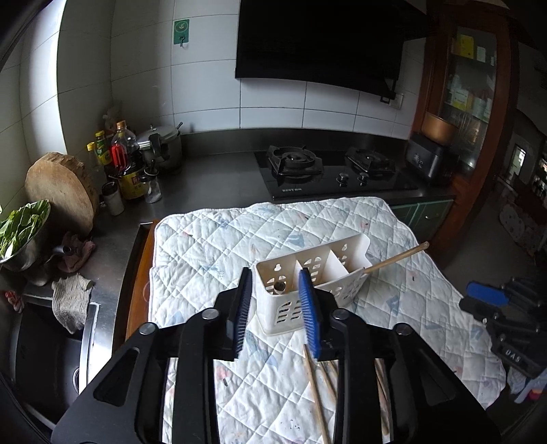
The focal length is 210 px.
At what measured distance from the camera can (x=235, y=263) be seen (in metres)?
0.456

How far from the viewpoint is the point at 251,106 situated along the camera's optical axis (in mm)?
922

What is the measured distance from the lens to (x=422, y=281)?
425mm

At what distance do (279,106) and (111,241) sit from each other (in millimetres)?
944

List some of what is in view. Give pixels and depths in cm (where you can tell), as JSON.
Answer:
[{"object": "quilted mat", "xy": [212, 246], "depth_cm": 49.2}, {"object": "pot", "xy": [168, 149], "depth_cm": 74.6}, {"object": "round wooden board", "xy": [62, 191]}, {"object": "sink", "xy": [44, 358]}, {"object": "gas hob", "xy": [328, 168], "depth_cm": 94.4}, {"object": "wooden chopstick", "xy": [397, 257], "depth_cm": 26.7}]

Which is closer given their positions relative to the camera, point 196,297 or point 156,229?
point 196,297

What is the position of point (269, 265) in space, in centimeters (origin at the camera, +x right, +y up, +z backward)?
(-0.8, -6.4, -29.4)

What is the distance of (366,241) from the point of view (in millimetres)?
339

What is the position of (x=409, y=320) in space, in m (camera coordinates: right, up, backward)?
(0.285, -0.212, -0.348)

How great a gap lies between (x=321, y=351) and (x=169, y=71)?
3.590 ft

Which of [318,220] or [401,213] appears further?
[401,213]

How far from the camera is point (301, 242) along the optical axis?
1.703ft

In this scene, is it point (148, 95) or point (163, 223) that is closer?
point (163, 223)

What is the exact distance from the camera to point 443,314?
1.127ft

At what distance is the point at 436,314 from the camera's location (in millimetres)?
349

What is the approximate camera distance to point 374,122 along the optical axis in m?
1.110

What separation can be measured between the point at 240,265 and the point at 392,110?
4.330ft

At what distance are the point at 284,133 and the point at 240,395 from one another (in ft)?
3.530
